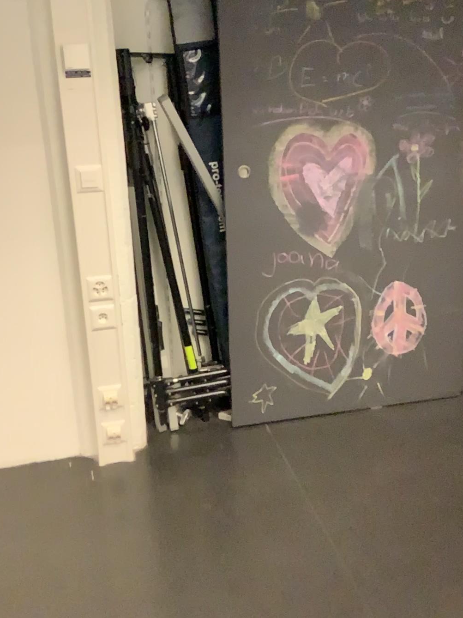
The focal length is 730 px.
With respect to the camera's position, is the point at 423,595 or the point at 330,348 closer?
the point at 423,595

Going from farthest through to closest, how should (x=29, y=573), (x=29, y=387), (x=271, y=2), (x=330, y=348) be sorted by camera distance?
(x=330, y=348), (x=29, y=387), (x=271, y=2), (x=29, y=573)

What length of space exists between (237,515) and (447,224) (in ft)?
4.64

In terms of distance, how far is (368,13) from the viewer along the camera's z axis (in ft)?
8.46

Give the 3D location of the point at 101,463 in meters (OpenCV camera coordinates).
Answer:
(-0.49, 0.58, 2.81)

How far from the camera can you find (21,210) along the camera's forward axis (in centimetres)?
253

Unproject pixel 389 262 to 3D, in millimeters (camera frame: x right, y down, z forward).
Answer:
(634, -188, 2930)

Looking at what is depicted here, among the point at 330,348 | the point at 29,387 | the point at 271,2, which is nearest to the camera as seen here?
the point at 271,2

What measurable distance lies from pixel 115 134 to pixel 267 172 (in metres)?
0.58

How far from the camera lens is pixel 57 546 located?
237cm

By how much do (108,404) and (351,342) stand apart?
101 cm

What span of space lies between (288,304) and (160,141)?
2.69 feet

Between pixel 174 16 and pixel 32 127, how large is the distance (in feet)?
2.35

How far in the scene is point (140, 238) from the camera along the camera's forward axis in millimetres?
2969

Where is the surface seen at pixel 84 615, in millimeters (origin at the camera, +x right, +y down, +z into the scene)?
(-408, 849, 2083)

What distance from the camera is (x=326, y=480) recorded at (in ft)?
8.69

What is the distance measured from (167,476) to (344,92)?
5.09 feet

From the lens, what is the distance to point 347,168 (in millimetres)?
2756

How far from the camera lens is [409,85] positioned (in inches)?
106

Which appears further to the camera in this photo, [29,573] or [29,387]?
[29,387]

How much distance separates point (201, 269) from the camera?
116 inches

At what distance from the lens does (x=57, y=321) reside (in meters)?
2.69
